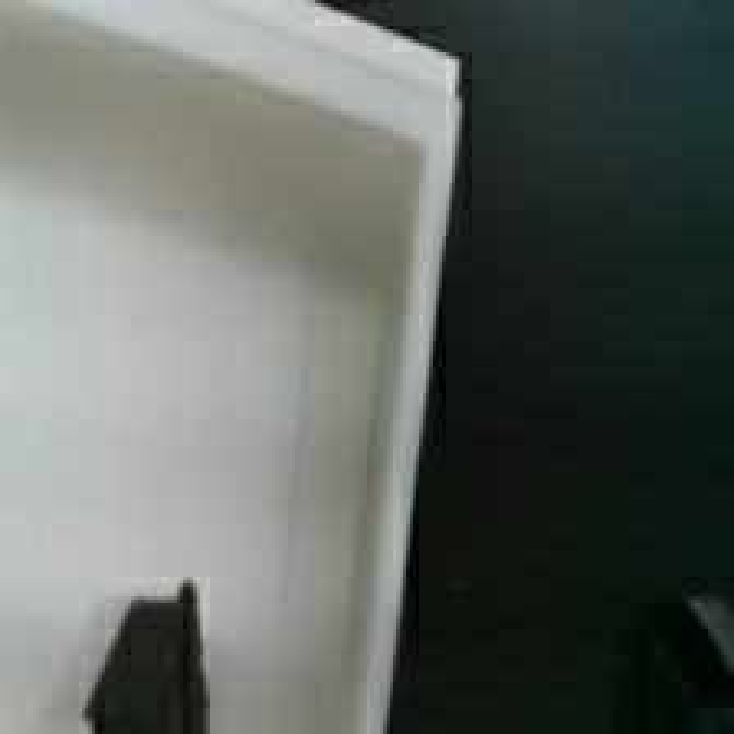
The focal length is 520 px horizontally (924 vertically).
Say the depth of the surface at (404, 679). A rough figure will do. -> The distance from the camera to the surface at (404, 679) is 21 centimeters.
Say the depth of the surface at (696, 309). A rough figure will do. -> The distance from the camera to the surface at (696, 309) is 21 centimeters.
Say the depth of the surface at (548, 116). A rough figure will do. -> The distance from the camera to the surface at (548, 116) is 19 centimeters.
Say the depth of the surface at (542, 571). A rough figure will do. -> The distance from the camera to the surface at (542, 571) is 21 centimeters.
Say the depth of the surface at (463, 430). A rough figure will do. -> The distance from the camera to the surface at (463, 430) is 20 centimeters.
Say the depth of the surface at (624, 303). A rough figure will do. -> The distance from the camera to the surface at (624, 303) is 21 centimeters.
